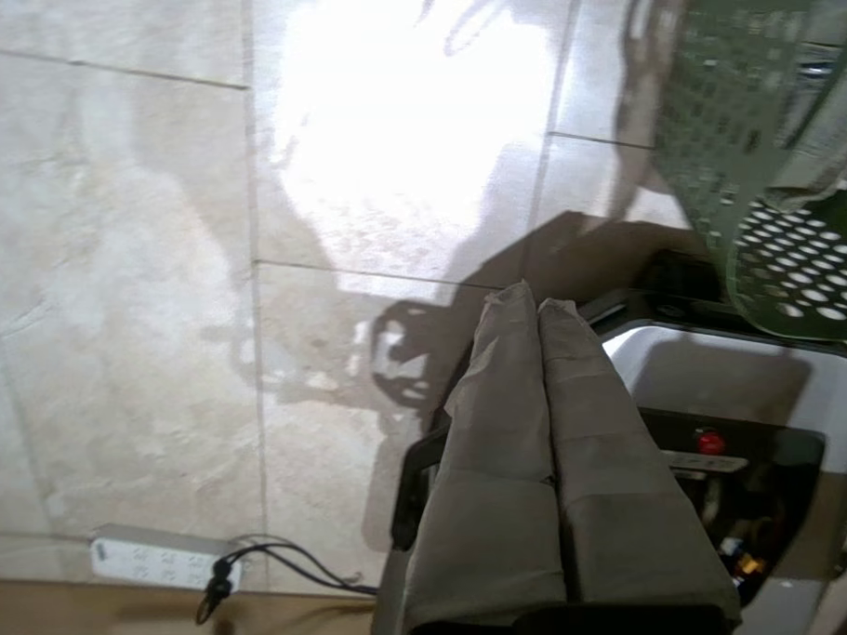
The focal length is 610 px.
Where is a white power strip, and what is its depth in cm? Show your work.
Location: (138, 554)
Opposite edges: (90, 547), (211, 566)
Span in the image = sqrt((211 - 90)^2 + (566 - 547)^2) = 122 px
Physical span ≈ 18.1 cm
Distance from the camera = focal length * physical span / span in the image = 610 * 18.1 / 122 = 90.5 cm
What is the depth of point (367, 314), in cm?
78.8
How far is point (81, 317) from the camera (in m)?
0.757
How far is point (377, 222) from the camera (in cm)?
73.2
